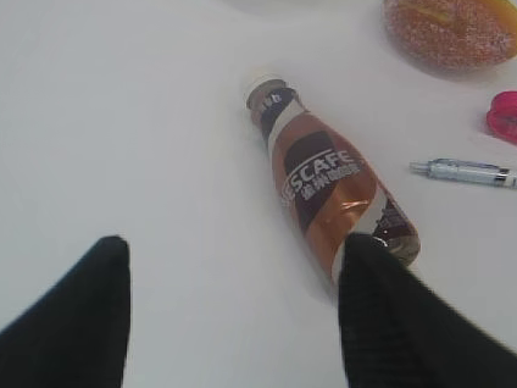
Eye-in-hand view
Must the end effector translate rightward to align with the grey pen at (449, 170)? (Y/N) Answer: Y.
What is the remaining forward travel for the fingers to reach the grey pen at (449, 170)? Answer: Approximately 268 millimetres.
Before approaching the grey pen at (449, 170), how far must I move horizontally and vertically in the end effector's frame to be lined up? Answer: Right 148 millimetres / down 105 millimetres.
